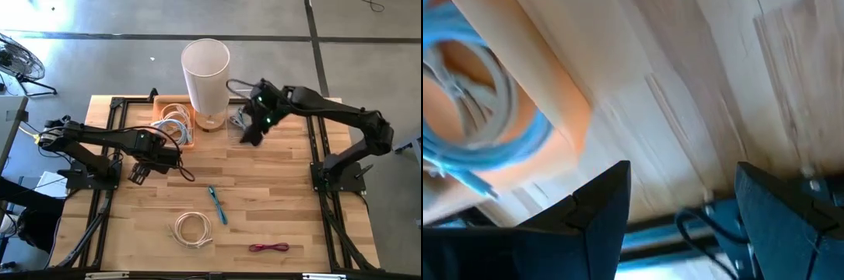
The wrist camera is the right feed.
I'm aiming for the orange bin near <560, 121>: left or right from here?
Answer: left
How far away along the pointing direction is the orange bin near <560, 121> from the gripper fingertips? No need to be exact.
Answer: approximately 10 cm
